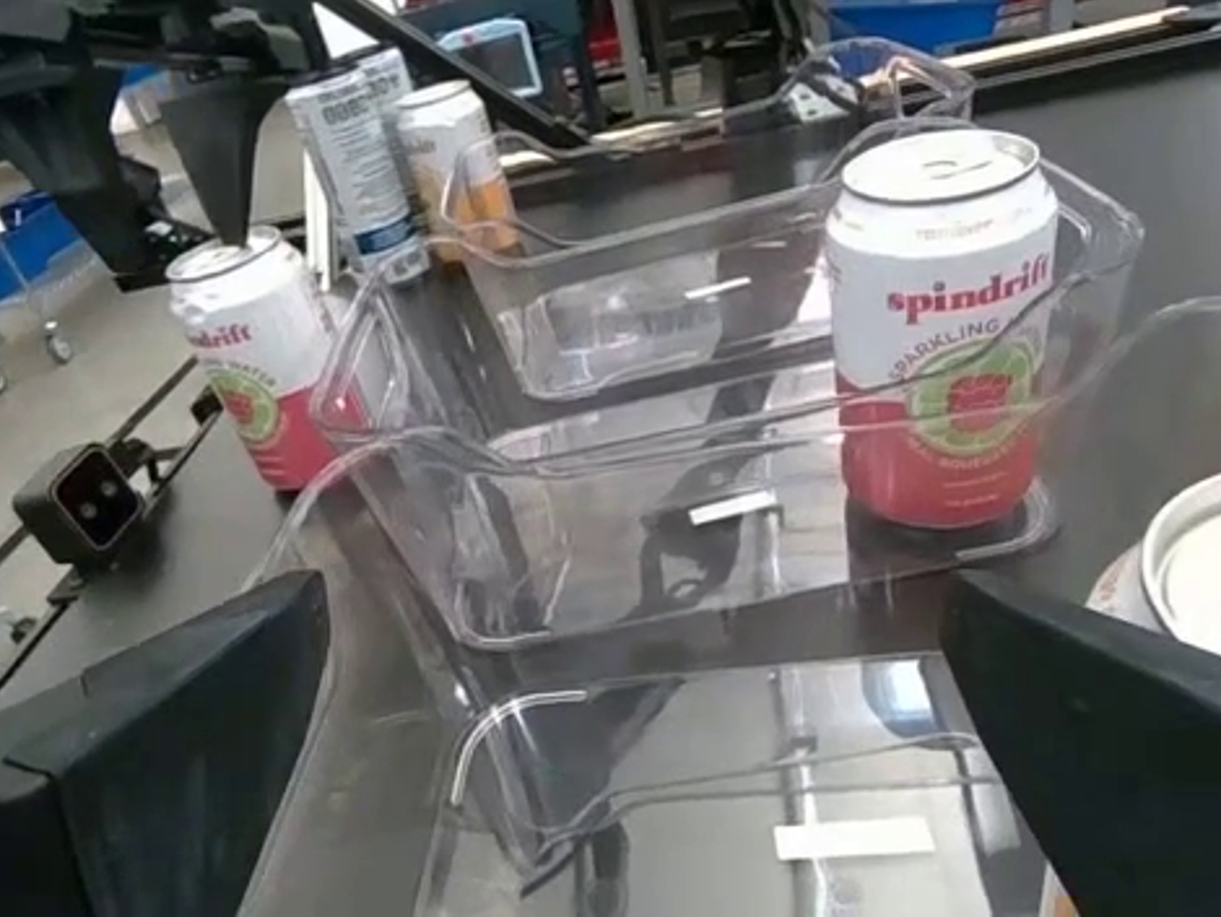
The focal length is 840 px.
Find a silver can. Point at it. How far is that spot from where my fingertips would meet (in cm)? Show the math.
Where the fingertips would meet: at (640, 598), depth ≈ 10.9 cm
Silver can: at (333, 110), depth ≈ 55.3 cm
Forward = object depth − fingertip depth = 55.3 − 10.9 = 44.4 cm
Right of the fingertips ≈ -15.9 cm
Down from the fingertips ≈ -24.7 cm
Straight-line distance = √(forward² + right² + down²) = √(44.4² + (-15.9)² + (-24.7)²) = 53.2 cm
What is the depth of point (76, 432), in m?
2.351
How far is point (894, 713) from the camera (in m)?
0.250
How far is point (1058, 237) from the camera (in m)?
0.243
